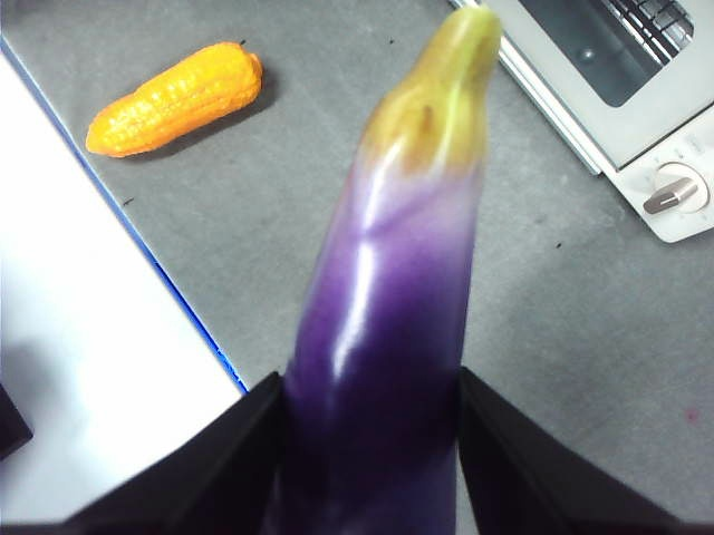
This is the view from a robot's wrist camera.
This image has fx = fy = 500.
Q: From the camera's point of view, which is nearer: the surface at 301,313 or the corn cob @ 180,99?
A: surface at 301,313
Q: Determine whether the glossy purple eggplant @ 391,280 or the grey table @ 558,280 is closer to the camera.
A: glossy purple eggplant
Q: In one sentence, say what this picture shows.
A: A gripper holds a shiny purple eggplant above a grey surface, with an orange corn cob and part of a white toaster oven nearby.
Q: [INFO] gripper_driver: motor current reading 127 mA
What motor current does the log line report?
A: 127 mA
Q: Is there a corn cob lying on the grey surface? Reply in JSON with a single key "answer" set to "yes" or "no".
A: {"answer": "yes"}
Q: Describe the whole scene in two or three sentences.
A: A glossy eggplant, purple with a yellowish stem end, is held between dark gripper fingers in the foreground. Behind it is a grey surface with a blue edge, on which an orange-yellow corn cob lies at the upper left. Part of a white appliance with a knob, which looks like a toaster oven, is at the upper right, and a white area fills the lower left.
